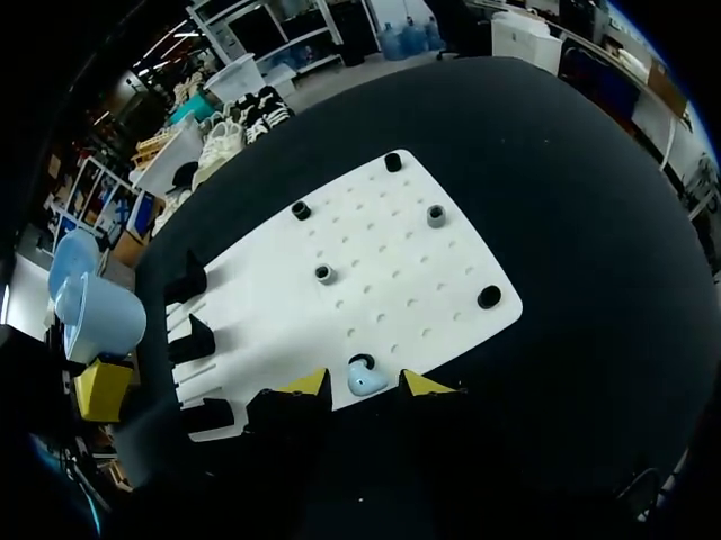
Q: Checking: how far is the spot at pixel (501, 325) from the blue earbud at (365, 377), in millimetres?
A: It's about 82 millimetres.
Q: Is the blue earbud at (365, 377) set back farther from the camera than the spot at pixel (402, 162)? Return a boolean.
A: False
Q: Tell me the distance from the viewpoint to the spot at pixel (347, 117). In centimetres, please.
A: Its depth is about 22.8 centimetres.
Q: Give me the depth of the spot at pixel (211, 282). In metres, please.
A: Maybe 0.188 metres.
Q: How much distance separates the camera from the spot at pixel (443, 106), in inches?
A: Roughly 7.8 inches from the viewpoint.
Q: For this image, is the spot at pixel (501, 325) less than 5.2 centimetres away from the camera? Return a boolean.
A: False
